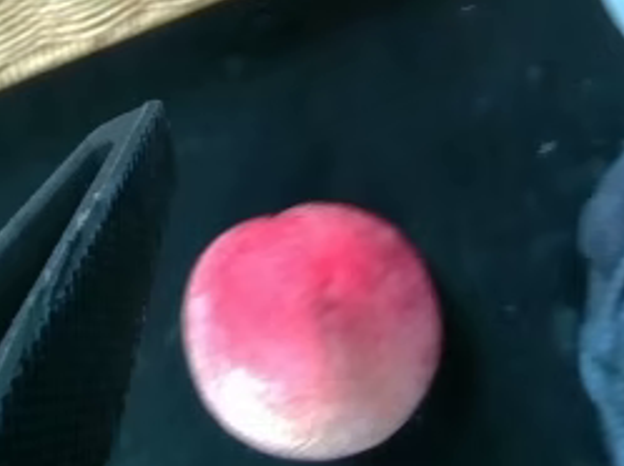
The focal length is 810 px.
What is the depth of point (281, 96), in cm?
27.2
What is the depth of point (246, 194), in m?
0.26
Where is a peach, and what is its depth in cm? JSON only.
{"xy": [312, 321], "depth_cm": 18.9}
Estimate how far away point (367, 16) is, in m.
0.28
